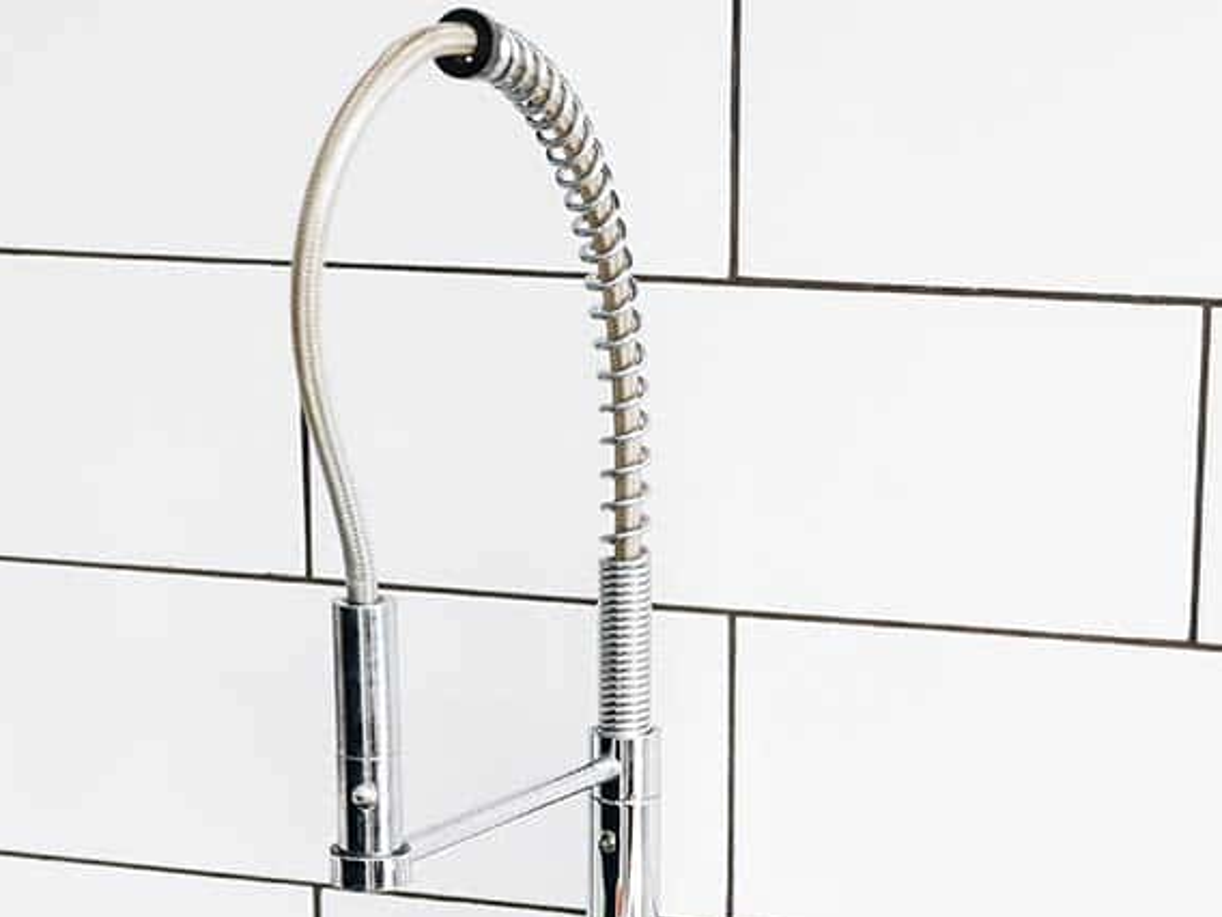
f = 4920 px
lens-to-coiled faucet spring located at (599, 261) distance = 2.22 meters
the surface at (147, 203) depth value = 2.48 meters
distance from camera to the surface at (143, 33) = 2.45 meters
